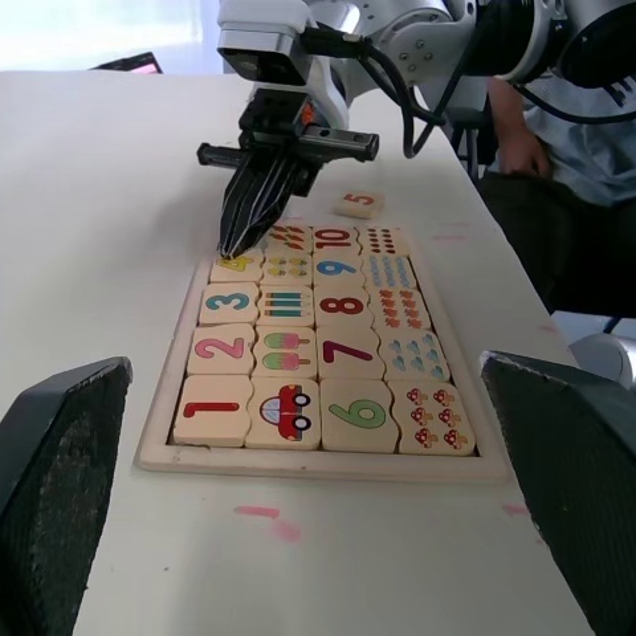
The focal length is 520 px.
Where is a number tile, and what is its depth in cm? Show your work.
Pixel: (357, 420)
Opposite edges: (321, 416), (391, 416)
Apparent span = 391 - 321 = 70 px
True span ≈ 2.7 cm
Depth = focal length · true span / apparent span = 520 · 2.7 / 70 = 20.1 cm
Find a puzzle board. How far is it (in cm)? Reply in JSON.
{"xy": [316, 363], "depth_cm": 22.6}
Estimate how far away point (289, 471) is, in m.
0.182
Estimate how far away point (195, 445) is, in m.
0.191
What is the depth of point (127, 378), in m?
0.099
